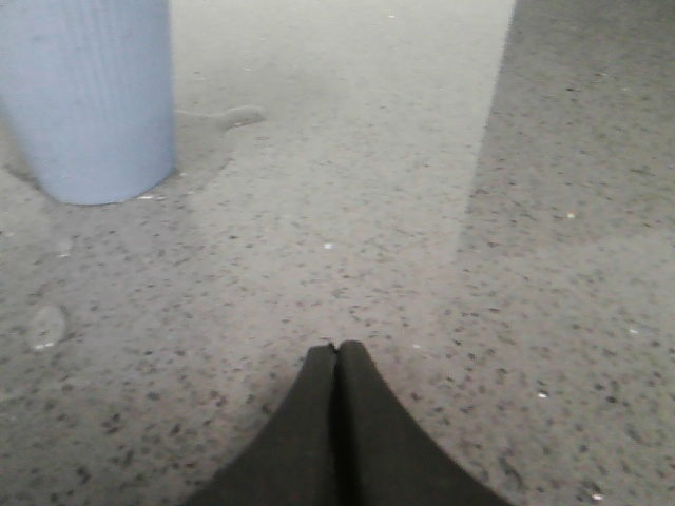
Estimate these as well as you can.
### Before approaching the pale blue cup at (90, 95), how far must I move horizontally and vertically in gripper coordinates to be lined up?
Shift 3.4 inches left and 2.1 inches up.

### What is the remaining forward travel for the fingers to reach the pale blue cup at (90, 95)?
About 3.4 inches along the axis.

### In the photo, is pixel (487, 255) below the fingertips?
No.

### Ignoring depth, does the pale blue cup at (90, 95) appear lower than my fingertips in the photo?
No.

